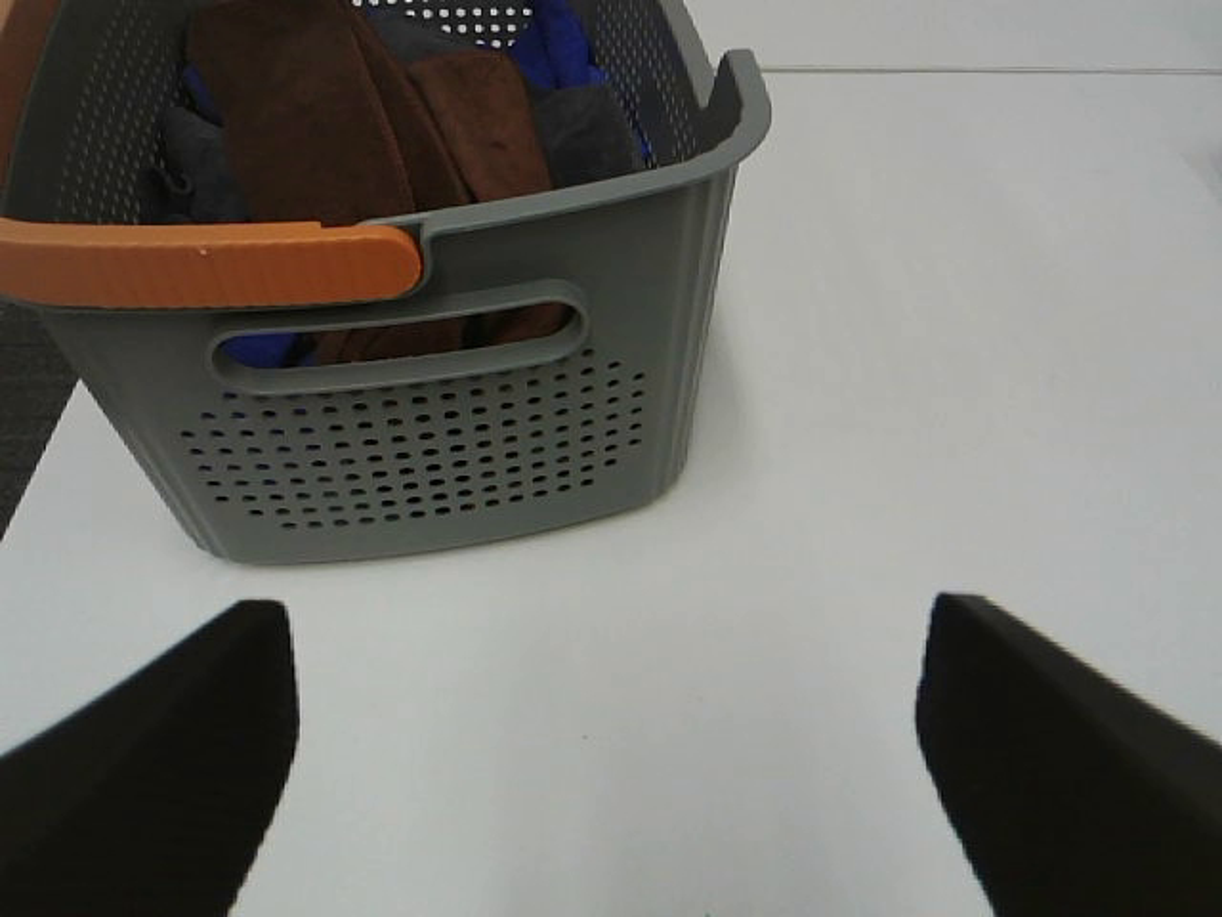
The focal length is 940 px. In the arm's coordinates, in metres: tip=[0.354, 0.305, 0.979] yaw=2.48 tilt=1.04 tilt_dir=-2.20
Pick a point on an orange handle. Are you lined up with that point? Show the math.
Orange handle: pixel (212, 258)
Going straight down, the gripper lands: below the picture
Error right in the picture: about -0.111 m
Error up in the picture: about 0.147 m
Picture right, in the arm's axes = (cos(yaw), sin(yaw)) = (cos(2.48), sin(2.48)) = (-0.789, 0.614)
Picture up, in the arm's axes = (-sin(yaw), cos(yaw)) = (-0.614, -0.789)
Move = error right * picture right + error up * picture up = -0.111 * (-0.789, 0.614) + 0.147 * (-0.614, -0.789) = (-0.003, -0.184) m
Target = tip + move = (0.354, 0.305) + (-0.003, -0.184) = (0.351, 0.121) m
Length of the move = sqrt((-0.003)^2 + (-0.184)^2) = 0.184 m
Lined up (within 0.02 m)? 0.184 >= 0.02, so no
